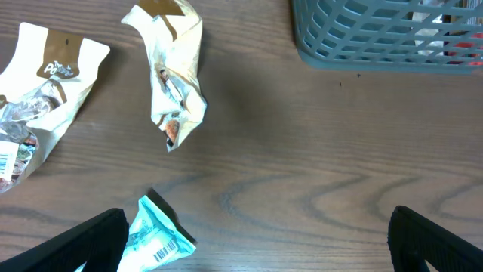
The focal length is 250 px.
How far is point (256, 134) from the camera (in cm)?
34.4
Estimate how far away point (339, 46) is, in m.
0.31
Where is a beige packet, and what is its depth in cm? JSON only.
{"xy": [49, 75], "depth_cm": 32.2}
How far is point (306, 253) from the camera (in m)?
0.31
